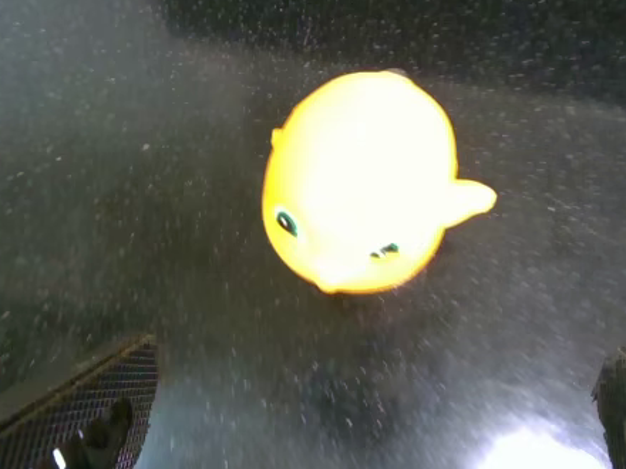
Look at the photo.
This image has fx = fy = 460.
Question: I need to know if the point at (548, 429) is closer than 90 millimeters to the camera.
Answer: No

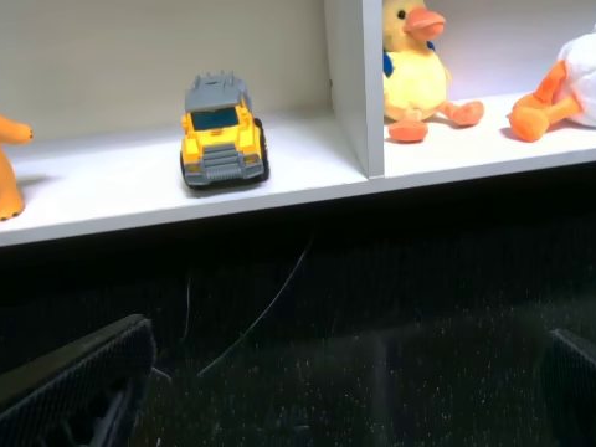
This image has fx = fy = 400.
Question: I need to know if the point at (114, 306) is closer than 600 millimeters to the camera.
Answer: Yes

